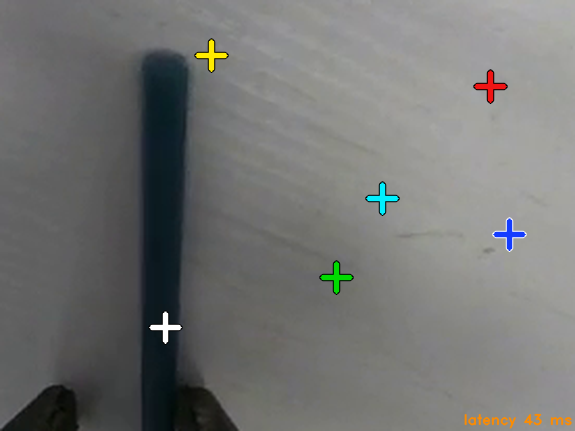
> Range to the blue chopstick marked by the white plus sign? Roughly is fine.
~5 inches
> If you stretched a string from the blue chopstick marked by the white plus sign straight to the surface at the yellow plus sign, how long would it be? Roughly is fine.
~2 inches
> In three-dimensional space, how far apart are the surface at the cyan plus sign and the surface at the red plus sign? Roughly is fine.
~1 inch
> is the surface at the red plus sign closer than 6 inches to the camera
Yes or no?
yes
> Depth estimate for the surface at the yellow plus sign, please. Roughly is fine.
~5 inches
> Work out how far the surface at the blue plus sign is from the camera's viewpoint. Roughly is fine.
~5 inches
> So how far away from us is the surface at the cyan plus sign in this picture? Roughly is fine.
~5 inches
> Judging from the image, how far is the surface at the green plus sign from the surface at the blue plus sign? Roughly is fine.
~1 inch
